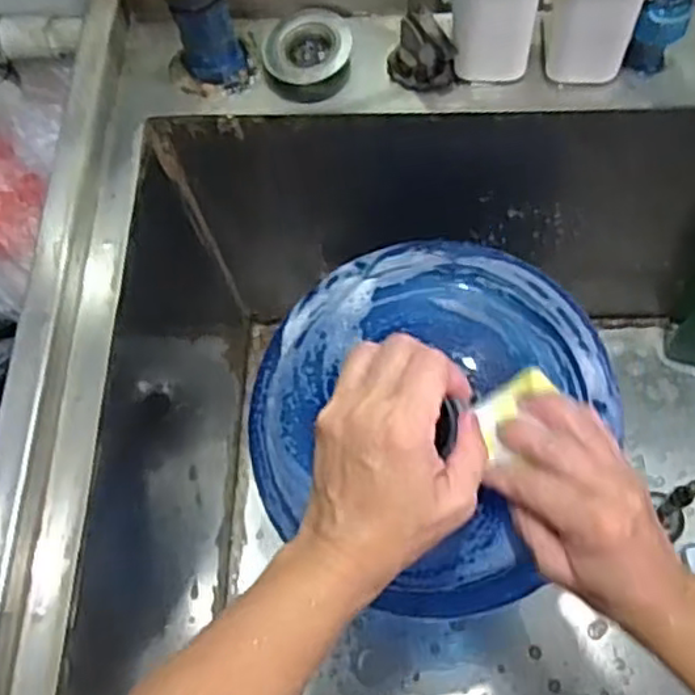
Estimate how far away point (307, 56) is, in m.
0.624
